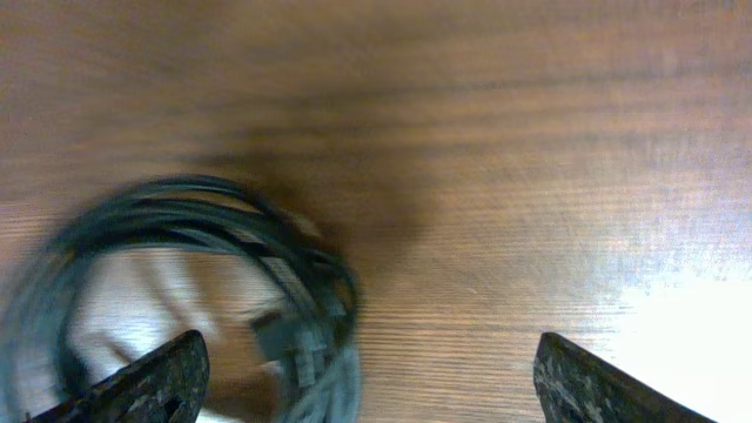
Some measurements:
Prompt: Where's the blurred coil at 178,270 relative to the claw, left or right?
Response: Left

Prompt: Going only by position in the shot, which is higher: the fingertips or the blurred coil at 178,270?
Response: The blurred coil at 178,270

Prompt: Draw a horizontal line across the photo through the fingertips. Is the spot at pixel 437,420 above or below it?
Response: Below

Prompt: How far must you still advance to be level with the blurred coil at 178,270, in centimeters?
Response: Roughly 8.2 centimeters

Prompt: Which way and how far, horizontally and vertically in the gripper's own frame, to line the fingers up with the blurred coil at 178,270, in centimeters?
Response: Left by 9.4 centimeters / down by 3.2 centimeters

